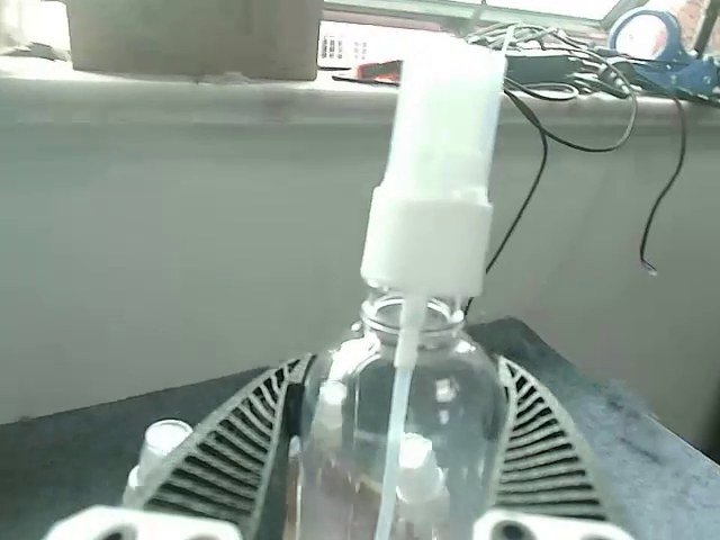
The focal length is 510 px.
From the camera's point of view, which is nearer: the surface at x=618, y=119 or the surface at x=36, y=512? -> surface at x=36, y=512
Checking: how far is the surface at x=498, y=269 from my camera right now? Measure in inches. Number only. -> 23.1
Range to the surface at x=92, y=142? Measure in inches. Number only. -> 14.2
